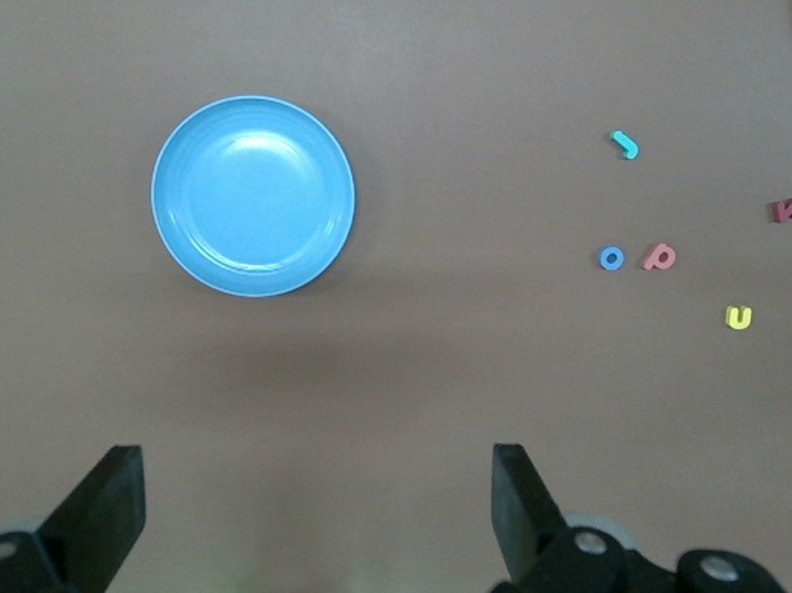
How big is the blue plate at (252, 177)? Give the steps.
True span ≈ 19.7 cm
Edge pixels: (254, 96), (254, 296)
Span in pixels = 296 - 96 = 200 px
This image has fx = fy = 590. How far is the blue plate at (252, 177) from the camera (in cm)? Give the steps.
Distance from the camera = focal length × true span / span in pixels = 590 × 19.7 / 200 = 58.1 cm
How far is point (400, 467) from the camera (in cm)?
65.6
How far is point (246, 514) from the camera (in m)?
0.660
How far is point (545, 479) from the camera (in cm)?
66.3
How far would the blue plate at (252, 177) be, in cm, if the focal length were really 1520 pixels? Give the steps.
Distance from the camera = focal length × true span / span in pixels = 1520 × 19.7 / 200 = 149.7 cm
